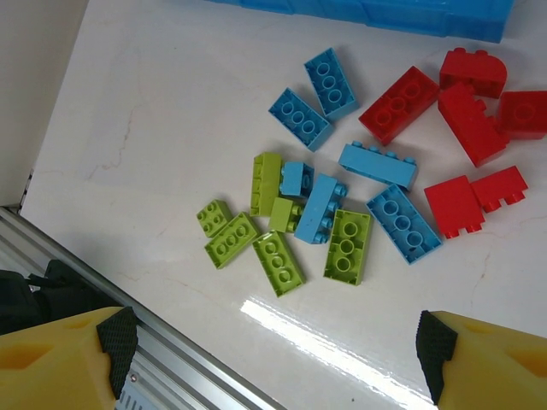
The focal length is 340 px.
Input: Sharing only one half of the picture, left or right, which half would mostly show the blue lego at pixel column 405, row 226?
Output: right
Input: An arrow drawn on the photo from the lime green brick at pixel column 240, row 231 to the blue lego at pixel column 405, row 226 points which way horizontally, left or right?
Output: right
